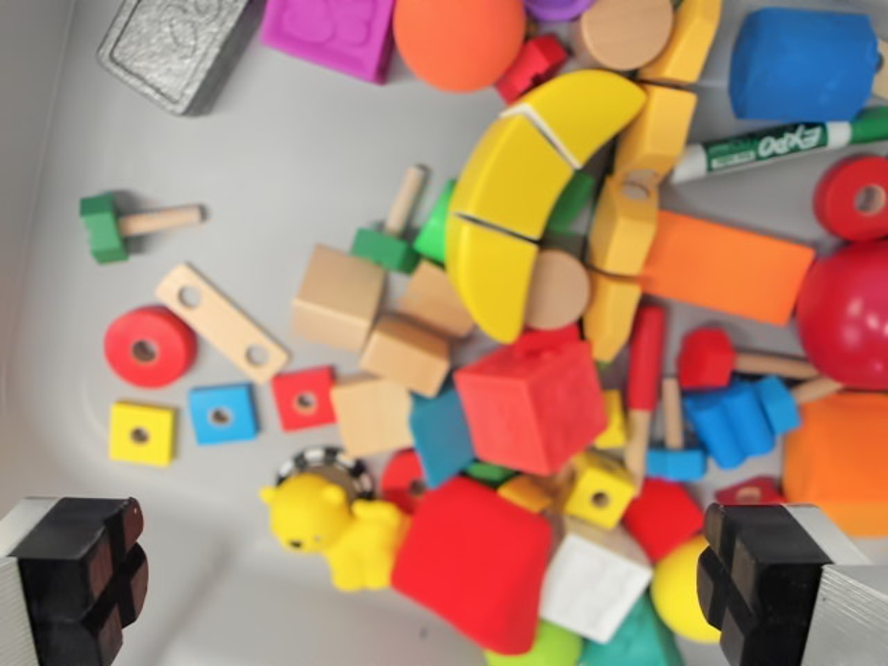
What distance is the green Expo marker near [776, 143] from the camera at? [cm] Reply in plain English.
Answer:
The estimated depth of the green Expo marker near [776, 143] from the camera is 38.3 centimeters.
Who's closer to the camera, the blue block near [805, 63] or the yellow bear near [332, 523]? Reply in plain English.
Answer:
Of the blue block near [805, 63] and the yellow bear near [332, 523], nearest the camera position is the blue block.
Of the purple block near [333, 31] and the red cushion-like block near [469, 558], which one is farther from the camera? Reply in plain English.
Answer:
Between the red cushion-like block near [469, 558] and the purple block near [333, 31], the more distant from the lens is the red cushion-like block.
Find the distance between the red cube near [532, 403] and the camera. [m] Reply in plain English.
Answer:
The red cube near [532, 403] sits 0.355 meters from the camera.
